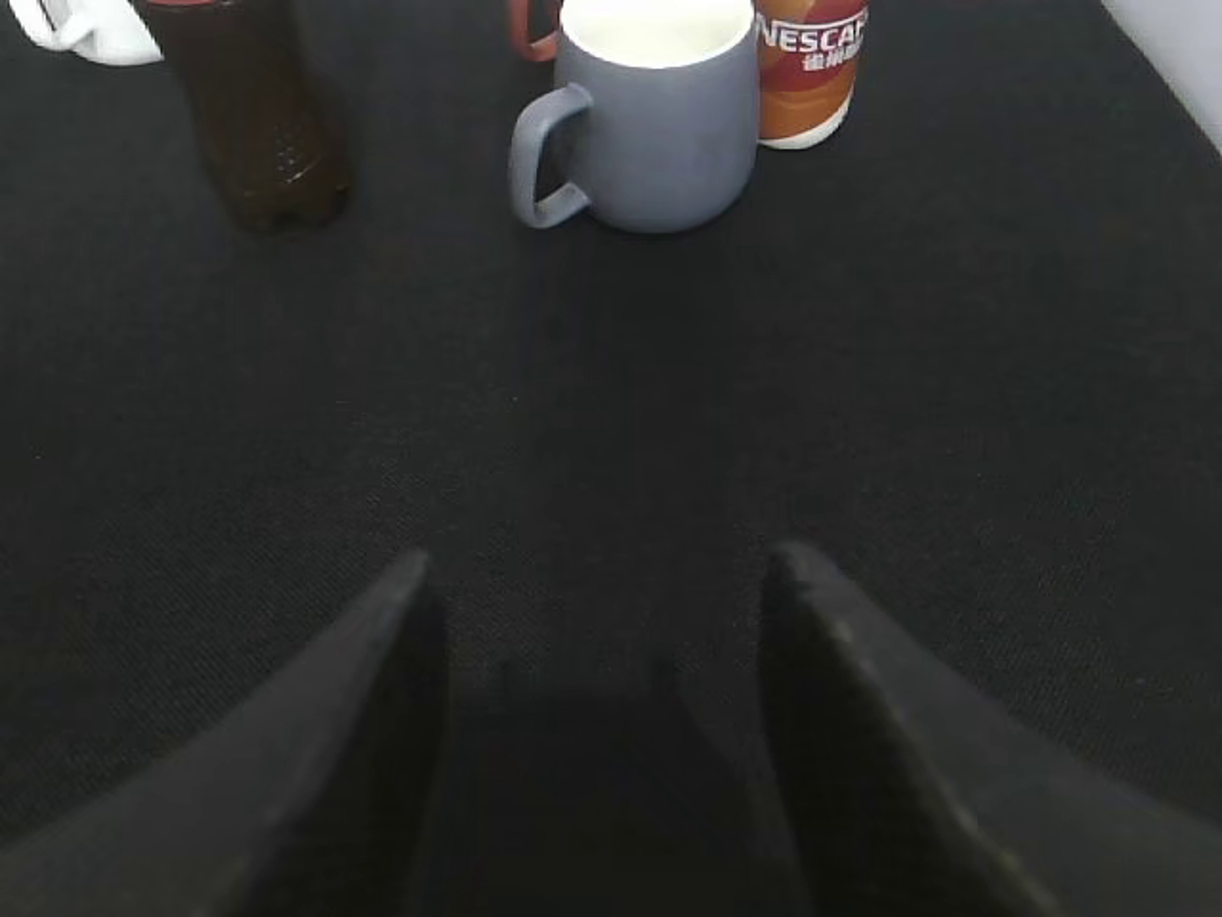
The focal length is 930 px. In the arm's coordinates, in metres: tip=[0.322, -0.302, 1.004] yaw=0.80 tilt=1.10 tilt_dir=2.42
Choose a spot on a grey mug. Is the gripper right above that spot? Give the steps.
Grey mug: pixel (650, 115)
Where the gripper would land: (654, 895)
Error right in the picture ≈ 0.012 m
Error up in the picture ≈ 0.245 m
Picture right, in the arm's axes = (cos(yaw), sin(yaw)) = (cos(0.80), sin(0.80)) = (0.697, 0.717)
Picture up, in the arm's axes = (-sin(yaw), cos(yaw)) = (-0.717, 0.697)
Move = error right * picture right + error up * picture up = 0.012 * (0.697, 0.717) + 0.245 * (-0.717, 0.697) = (-0.167, 0.179) m
Target = tip + move = (0.322, -0.302) + (-0.167, 0.179) = (0.155, -0.123) m
Length of the move = sqrt((-0.167)^2 + 0.179^2) = 0.245 m
Lined up (within 0.02 m)? 0.245 >= 0.02, so no
